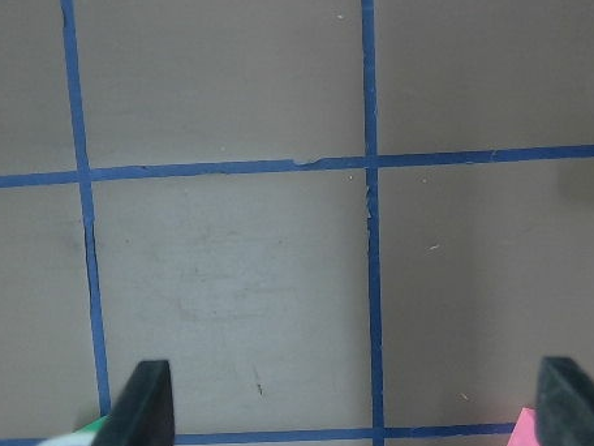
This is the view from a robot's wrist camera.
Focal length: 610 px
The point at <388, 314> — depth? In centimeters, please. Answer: 51.6 cm
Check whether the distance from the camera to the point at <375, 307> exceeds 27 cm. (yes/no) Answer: Yes
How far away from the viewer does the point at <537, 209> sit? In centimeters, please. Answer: 49.8 cm
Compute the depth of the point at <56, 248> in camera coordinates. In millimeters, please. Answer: 520 mm
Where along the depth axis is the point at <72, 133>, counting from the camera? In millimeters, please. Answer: 505 mm
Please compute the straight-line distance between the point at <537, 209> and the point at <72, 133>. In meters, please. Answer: 0.388 m
